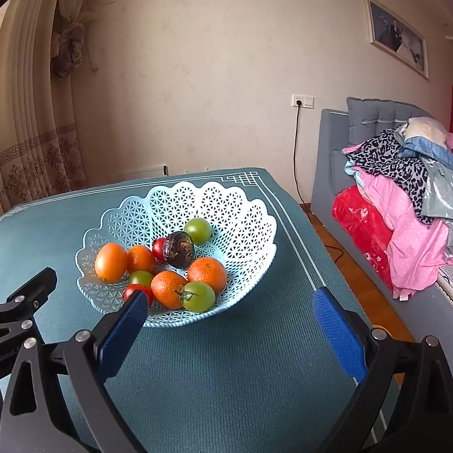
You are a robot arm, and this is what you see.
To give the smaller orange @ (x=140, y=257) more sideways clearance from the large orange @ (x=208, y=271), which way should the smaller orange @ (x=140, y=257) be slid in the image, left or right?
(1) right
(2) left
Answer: (2) left
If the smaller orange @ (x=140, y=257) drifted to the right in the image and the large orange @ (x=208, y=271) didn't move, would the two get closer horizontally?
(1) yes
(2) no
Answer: (1) yes
